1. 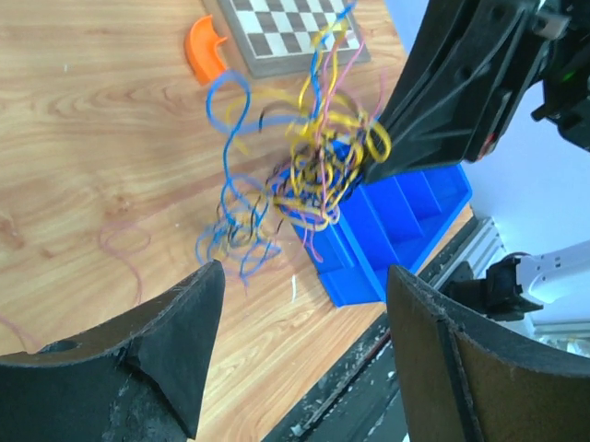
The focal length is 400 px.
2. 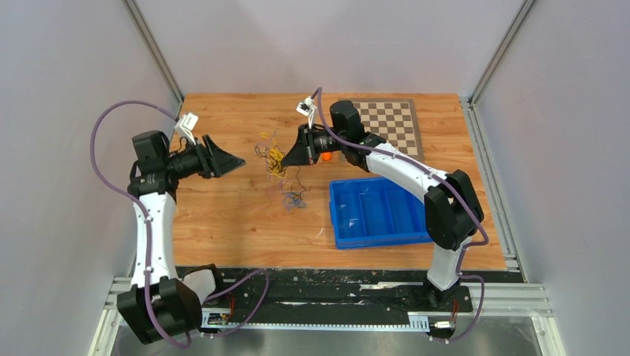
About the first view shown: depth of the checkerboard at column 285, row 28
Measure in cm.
55.2 centimeters

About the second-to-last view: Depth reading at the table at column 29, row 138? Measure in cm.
33.7 centimeters

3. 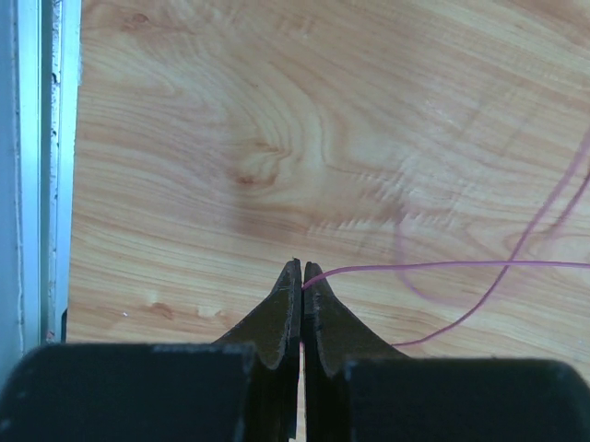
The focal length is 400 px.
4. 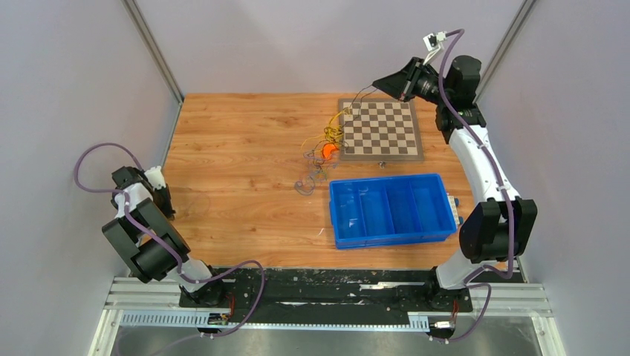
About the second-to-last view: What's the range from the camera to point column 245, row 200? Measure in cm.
16.1 centimeters

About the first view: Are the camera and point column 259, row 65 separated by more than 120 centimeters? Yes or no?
no

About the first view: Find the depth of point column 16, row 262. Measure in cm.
31.1 centimeters

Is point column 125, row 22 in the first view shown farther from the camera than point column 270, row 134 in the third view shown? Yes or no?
yes

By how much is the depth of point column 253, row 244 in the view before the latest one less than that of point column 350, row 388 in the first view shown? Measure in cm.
33.4 centimeters

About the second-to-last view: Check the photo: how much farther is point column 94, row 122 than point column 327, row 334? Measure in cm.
6.4 centimeters

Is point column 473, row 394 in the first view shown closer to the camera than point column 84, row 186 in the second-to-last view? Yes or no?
yes

